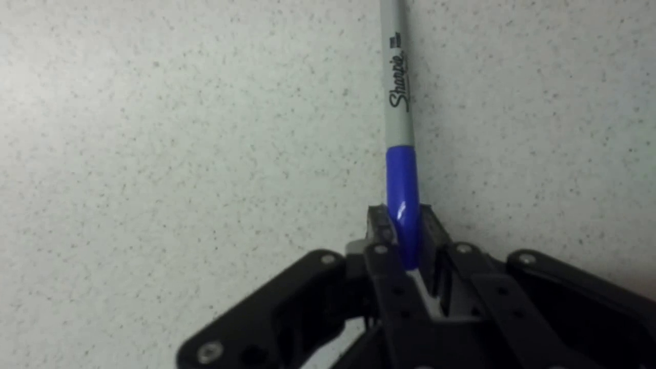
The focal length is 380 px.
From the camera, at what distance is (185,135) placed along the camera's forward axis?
0.660 feet

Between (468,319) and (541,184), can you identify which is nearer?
(468,319)

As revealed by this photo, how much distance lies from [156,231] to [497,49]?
20.0 cm

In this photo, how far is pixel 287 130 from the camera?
0.643 feet

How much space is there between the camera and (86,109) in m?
0.20

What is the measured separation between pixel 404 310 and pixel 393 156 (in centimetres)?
9.0

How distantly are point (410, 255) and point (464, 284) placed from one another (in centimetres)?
4.4

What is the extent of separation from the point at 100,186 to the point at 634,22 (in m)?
0.28

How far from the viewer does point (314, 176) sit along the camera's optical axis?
0.20 metres

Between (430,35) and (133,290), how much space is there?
20.9 centimetres

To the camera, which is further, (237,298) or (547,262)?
(237,298)

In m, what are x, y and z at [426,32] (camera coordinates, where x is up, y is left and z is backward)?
(0.076, -0.048, -0.186)

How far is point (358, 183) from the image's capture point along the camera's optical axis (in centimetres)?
19.5

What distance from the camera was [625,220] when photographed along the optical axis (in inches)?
7.21

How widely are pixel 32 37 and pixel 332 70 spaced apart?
166 mm

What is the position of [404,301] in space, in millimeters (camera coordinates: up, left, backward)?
(-29, -19, -94)

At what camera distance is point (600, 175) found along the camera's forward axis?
183 millimetres

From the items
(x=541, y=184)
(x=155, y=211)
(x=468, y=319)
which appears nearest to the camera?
(x=468, y=319)

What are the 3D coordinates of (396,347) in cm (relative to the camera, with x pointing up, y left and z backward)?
(-3.3, -1.4, -7.6)

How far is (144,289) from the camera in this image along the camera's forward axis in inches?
8.27

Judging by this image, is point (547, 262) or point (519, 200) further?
point (519, 200)

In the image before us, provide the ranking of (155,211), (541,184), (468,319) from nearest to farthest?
(468,319) → (541,184) → (155,211)

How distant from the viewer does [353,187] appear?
19.5cm
